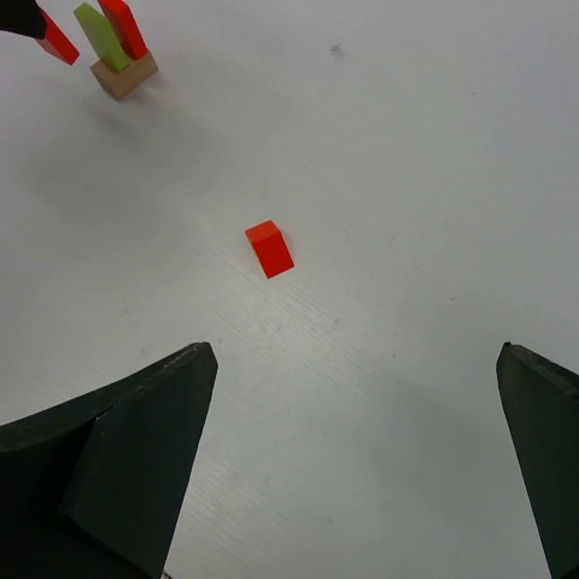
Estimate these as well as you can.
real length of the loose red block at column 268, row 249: 46 mm
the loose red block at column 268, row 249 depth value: 384 mm
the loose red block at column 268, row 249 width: 26 mm
